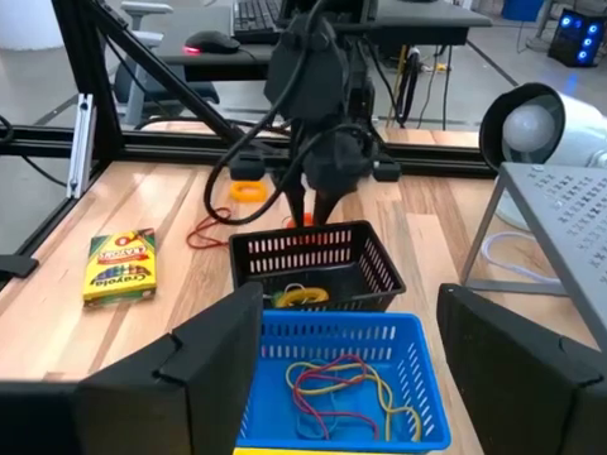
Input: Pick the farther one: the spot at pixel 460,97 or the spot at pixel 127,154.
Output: The spot at pixel 460,97
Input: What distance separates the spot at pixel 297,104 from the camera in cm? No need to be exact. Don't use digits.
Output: Thirty-two centimetres
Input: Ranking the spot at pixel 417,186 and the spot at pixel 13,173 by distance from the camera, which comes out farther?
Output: The spot at pixel 13,173
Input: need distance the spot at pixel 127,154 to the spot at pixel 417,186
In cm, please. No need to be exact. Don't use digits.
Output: Forty-six centimetres
